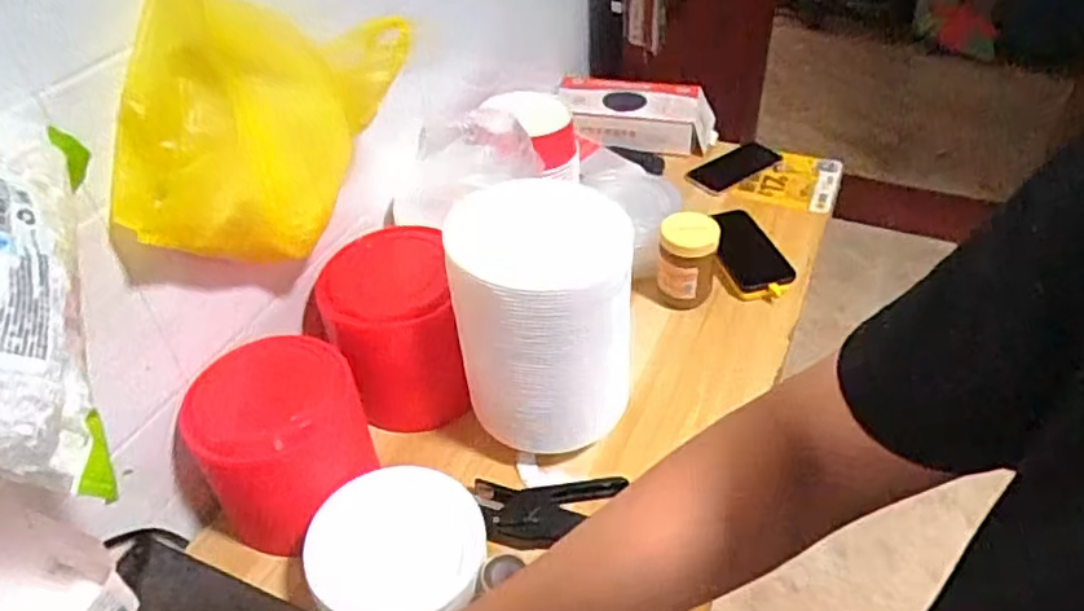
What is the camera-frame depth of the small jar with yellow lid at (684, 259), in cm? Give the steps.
Opposite edges: (691, 211), (684, 309)
Real span across the view: about 12.5 cm
Span in pixels = sqrt((691 - 684)^2 + (309 - 211)^2) = 98 px
Focal length: about 770 px
Depth = focal length * real span / span in pixels = 770 * 12.5 / 98 = 98.2 cm
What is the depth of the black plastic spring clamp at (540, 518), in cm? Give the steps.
Opposite edges: (469, 488), (628, 485)
Real span across the view: about 15.8 cm
Span in pixels = sqrt((628 - 469)^2 + (488 - 485)^2) = 159 px
Depth = focal length * real span / span in pixels = 770 * 15.8 / 159 = 76.5 cm
